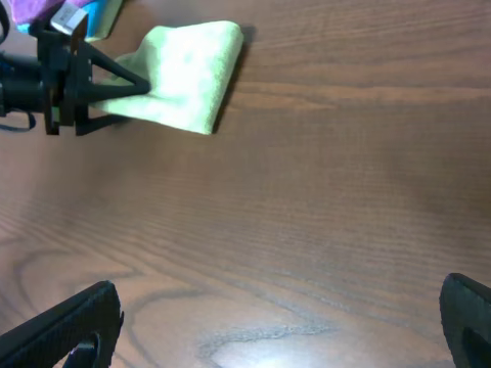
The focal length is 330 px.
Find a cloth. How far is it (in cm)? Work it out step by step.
Pixel: (183, 57)
Endpoints: (151, 120), (183, 26)
Size in pixels = √((183 - 151)² + (120 - 26)²) = 99 px
True size ≈ 11.6 cm
Depth = focal length × true size / size in pixels = 330 × 11.6 / 99 = 38.7 cm
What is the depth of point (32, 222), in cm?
43.2
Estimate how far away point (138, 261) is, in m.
0.332
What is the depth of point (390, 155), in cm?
26.2
